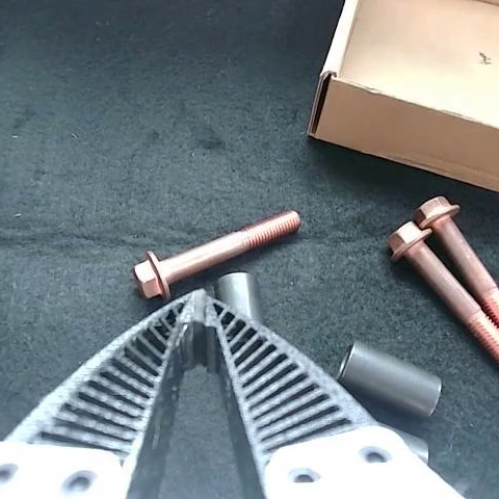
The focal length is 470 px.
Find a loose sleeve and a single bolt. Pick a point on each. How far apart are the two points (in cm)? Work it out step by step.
Loose sleeve: pixel (241, 293), depth ≈ 17.8 cm
Single bolt: pixel (216, 254), depth ≈ 18.2 cm
Offset in the image plane ≈ 1.8 cm
Depth offset = 18.2 - 17.8 = 0.4 cm
Straight-line distance = sqrt(offset in the image plane^2 + depth offset^2) = sqrt(1.8^2 + 0.4^2) = 1.8 cm
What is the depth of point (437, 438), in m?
0.169
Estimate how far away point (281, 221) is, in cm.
19.4
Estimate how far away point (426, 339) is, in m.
0.187
